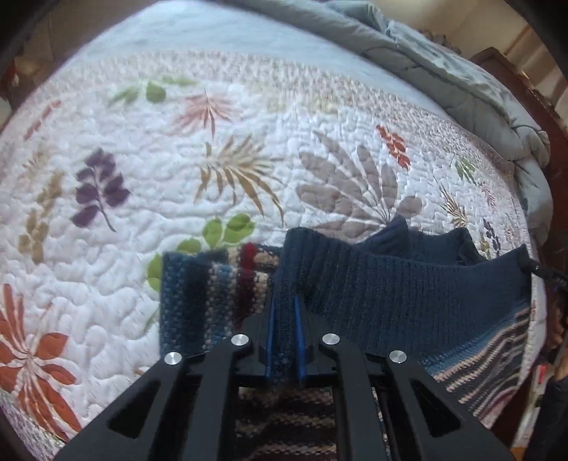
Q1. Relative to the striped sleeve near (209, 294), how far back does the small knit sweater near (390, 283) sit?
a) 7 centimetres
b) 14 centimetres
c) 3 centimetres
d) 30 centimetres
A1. c)

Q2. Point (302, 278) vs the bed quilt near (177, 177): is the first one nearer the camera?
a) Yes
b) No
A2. a)

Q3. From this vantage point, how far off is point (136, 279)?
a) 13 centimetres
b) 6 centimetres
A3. a)

